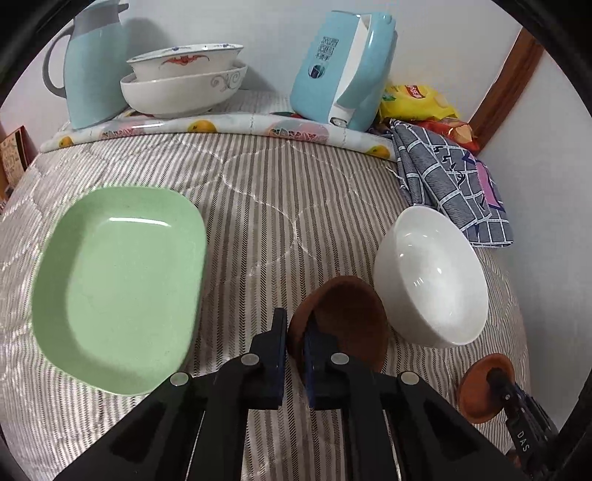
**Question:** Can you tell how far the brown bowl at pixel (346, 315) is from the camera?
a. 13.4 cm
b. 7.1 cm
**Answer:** a

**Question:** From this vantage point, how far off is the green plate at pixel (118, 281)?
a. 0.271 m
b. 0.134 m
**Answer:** b

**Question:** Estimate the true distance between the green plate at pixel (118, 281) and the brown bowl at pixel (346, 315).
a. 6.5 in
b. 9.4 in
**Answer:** a

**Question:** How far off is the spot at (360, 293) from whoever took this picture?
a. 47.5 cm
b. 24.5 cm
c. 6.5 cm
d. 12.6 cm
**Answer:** d

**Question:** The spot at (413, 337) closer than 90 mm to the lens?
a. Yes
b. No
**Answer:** b

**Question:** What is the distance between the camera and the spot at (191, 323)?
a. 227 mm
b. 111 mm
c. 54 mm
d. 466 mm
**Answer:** b

